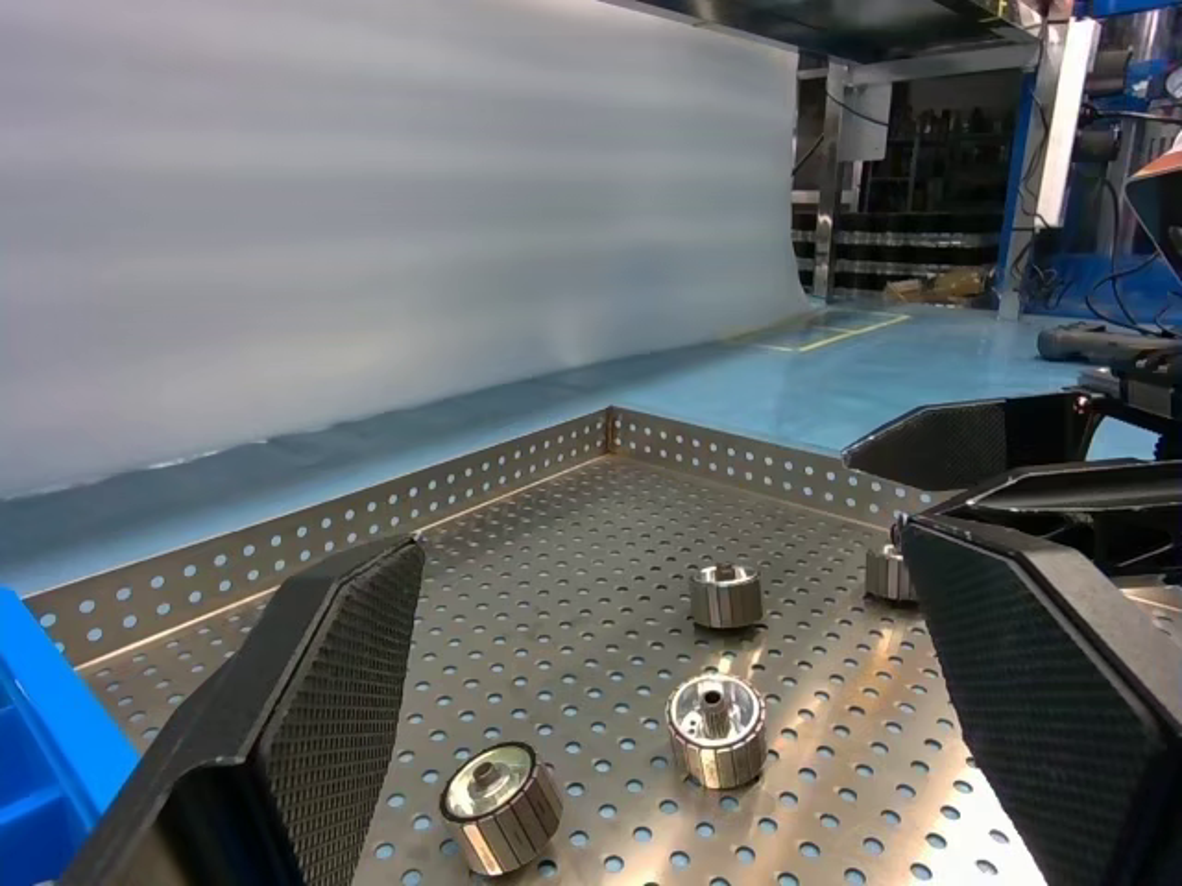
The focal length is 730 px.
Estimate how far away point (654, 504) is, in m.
0.484
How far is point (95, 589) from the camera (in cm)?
33.0
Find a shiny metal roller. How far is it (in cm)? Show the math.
Pixel: (724, 591)
Edges: (691, 596), (761, 596)
Size in the image = 761 - 691 = 70 px
Physical size ≈ 3.4 cm
Depth = focal length × physical size / size in the image = 730 × 3.4 / 70 = 35.5 cm
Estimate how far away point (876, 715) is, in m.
0.291
